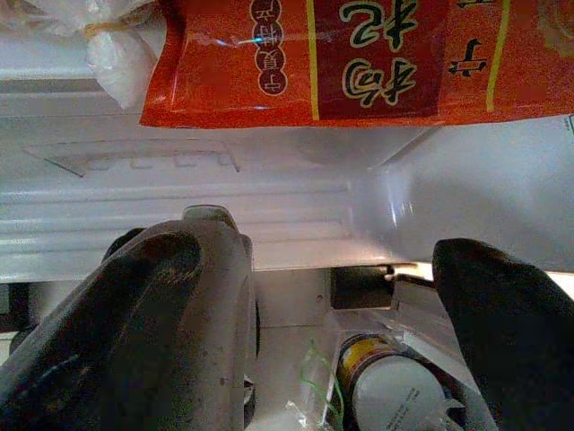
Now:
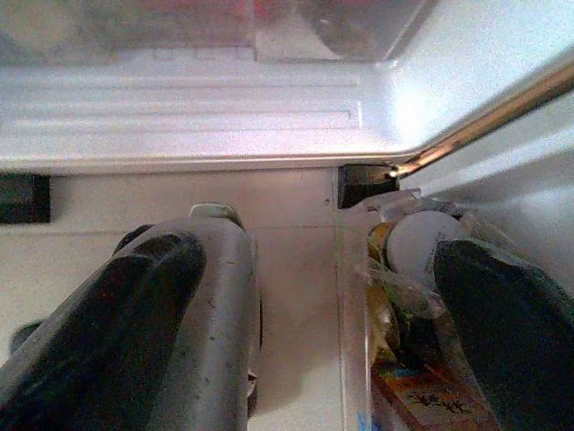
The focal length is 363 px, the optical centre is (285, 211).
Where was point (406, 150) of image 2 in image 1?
[401, 259]
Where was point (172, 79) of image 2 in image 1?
[150, 189]
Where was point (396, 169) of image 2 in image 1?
[392, 271]
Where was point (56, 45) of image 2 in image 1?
[25, 163]
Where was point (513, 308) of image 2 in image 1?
on the gripper
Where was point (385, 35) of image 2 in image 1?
[375, 148]
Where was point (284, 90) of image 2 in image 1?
[270, 198]
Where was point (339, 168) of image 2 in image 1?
[332, 268]
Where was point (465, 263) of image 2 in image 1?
on the gripper
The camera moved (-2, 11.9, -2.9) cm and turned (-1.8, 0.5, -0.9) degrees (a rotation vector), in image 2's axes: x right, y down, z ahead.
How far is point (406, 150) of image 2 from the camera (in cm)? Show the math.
Same point in image 1: (401, 259)
Lens distortion: small
With the camera's turn undone = (401, 259) rotated by (1.8, -0.5, 0.9) degrees = (396, 249)
Shift in y = 249 - 150 = 99 px
Pixels from centre = 249 - 211 = 38 px
Depth = (focal length * move down - pixels from centre * move ahead) / shift = (363 * 11.9 - 38 * (-2.9)) / 99 = (4319.7 - (-110.2)) / 99 = 4429.9 / 99 = 44.7 cm
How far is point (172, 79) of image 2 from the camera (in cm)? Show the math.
Same point in image 1: (150, 189)
Lens distortion: small
With the camera's turn undone = (150, 189) rotated by (1.8, -0.5, 0.9) degrees = (146, 175)
Shift in y = 175 - 79 = 96 px
Pixels from centre = 175 - 211 = -36 px
Depth = (focal length * move down - pixels from centre * move ahead) / shift = (363 * 11.9 - (-36) * (-2.9)) / 96 = (4319.7 - 104.4) / 96 = 4215.3 / 96 = 43.9 cm
